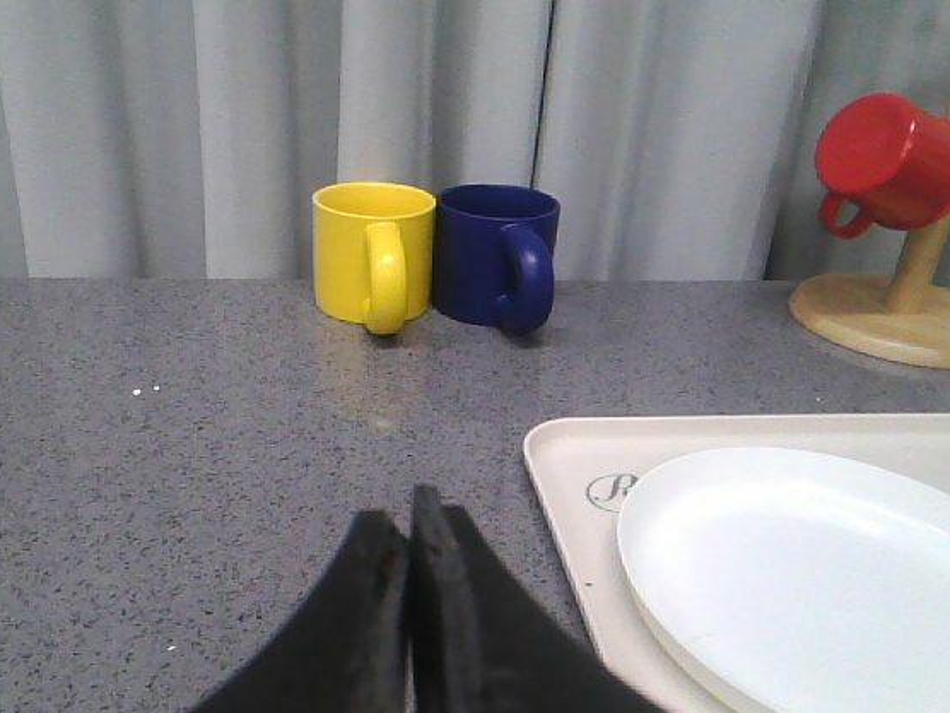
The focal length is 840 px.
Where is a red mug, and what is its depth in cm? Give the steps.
Position in the image: (885, 149)
Edges: (883, 91), (883, 224)
Size in the image = 224 - 91 = 133 px
Actual size: about 8.4 cm
Distance from the camera = focal length * actual size / size in the image = 840 * 8.4 / 133 = 53.1 cm
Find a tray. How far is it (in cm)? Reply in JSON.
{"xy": [585, 462], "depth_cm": 44.9}
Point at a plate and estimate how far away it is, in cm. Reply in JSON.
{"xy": [790, 571], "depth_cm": 37.5}
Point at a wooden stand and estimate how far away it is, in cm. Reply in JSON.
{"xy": [885, 317], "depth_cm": 61.2}
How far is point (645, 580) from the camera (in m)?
0.365
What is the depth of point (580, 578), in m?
0.368
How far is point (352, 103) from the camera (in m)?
0.615
